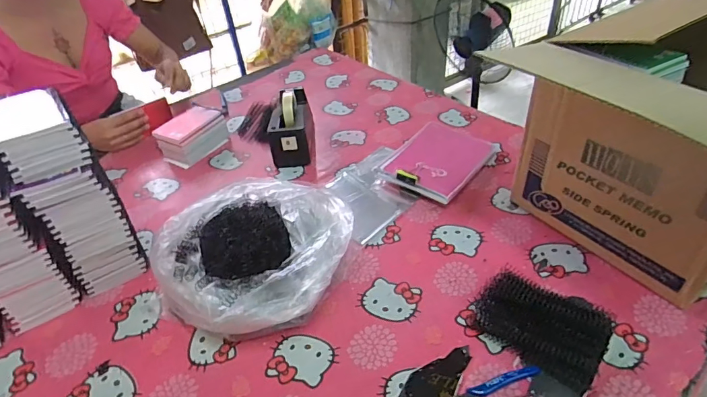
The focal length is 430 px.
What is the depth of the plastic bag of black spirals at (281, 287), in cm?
64.4
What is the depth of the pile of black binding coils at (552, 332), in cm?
57.8
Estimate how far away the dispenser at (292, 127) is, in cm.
94.7
